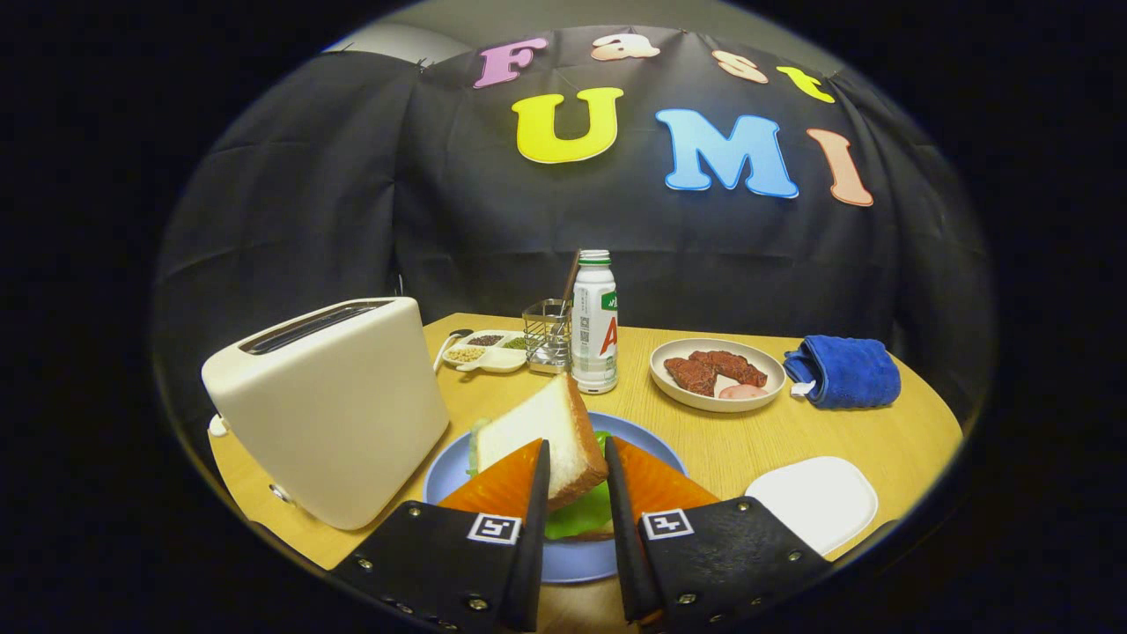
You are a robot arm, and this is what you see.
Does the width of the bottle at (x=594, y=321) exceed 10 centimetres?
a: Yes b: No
b: No

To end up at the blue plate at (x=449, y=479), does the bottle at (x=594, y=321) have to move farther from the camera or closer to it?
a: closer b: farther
a: closer

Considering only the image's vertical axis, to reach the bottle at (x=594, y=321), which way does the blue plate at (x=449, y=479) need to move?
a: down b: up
b: up

